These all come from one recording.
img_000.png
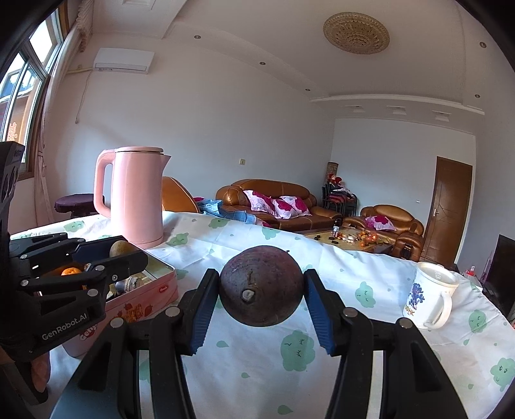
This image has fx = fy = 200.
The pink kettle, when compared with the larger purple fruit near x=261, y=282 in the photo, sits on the left.
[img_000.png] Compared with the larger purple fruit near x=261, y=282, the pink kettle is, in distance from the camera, farther.
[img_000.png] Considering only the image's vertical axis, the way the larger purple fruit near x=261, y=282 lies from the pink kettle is down.
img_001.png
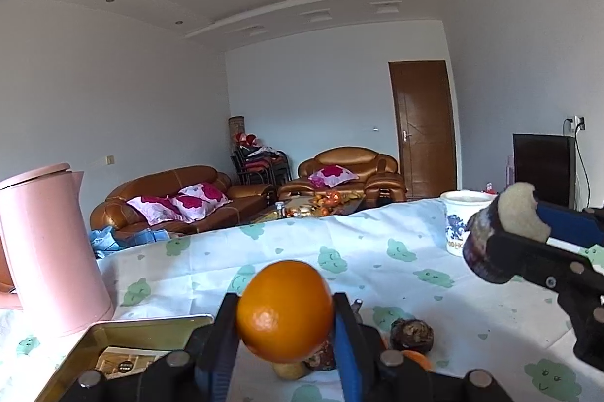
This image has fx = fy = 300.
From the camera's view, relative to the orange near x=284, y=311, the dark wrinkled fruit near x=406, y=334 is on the right.
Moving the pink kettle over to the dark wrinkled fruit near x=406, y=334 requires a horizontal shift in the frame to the right.
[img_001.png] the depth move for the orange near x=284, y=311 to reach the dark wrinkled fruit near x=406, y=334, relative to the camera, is farther
